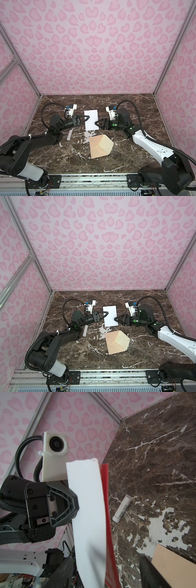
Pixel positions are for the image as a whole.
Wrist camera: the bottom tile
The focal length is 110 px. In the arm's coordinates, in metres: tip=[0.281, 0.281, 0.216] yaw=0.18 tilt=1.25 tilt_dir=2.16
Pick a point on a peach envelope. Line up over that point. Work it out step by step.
Peach envelope: at (183, 570)
Going straight down, the gripper lands at: (189, 560)
Offset right in the picture ≈ -0.016 m
Offset up in the picture ≈ -0.014 m
Picture right, in the arm's axes = (cos(yaw), sin(yaw)) = (cos(0.18), sin(0.18)) = (0.984, 0.179)
Picture up, in the arm's axes = (-sin(yaw), cos(yaw)) = (-0.179, 0.984)
Move = offset right · picture right + offset up · picture up = -0.016 · (0.984, 0.179) + (-0.014) · (-0.179, 0.984) = (-0.013, -0.017) m
New position = tip + move = (0.281, 0.281) + (-0.013, -0.017) = (0.268, 0.264) m
Length of the move = √((-0.013)² + (-0.017)²) = 0.021 m
Lined up before the move (within 0.02 m)? 0.021 ≥ 0.02, so no
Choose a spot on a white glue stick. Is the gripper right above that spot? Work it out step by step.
White glue stick: at (122, 508)
Going straight down, the gripper lands at: (189, 560)
Offset right in the picture ≈ -0.142 m
Offset up in the picture ≈ 0.148 m
Picture right, in the arm's axes = (cos(yaw), sin(yaw)) = (cos(0.18), sin(0.18)) = (0.984, 0.179)
Picture up, in the arm's axes = (-sin(yaw), cos(yaw)) = (-0.179, 0.984)
Move = offset right · picture right + offset up · picture up = -0.142 · (0.984, 0.179) + 0.148 · (-0.179, 0.984) = (-0.166, 0.120) m
New position = tip + move = (0.281, 0.281) + (-0.166, 0.120) = (0.115, 0.401) m
Length of the move = √((-0.166)² + 0.120²) = 0.205 m
Lined up (within 0.02 m)? 0.205 ≥ 0.02, so no
